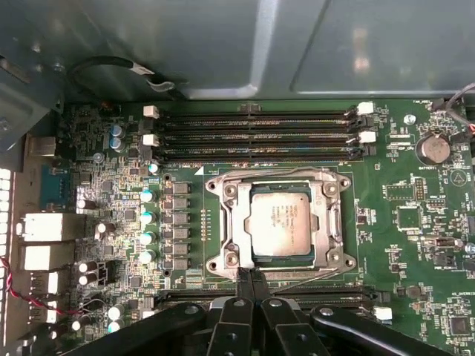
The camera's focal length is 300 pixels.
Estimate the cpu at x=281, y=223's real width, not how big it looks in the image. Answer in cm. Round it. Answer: Around 4 cm, I'd say.
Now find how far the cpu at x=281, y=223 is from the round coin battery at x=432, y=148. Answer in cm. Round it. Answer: That's roughly 12 cm.
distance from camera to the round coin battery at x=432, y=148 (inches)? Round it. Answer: The depth is 8 in.
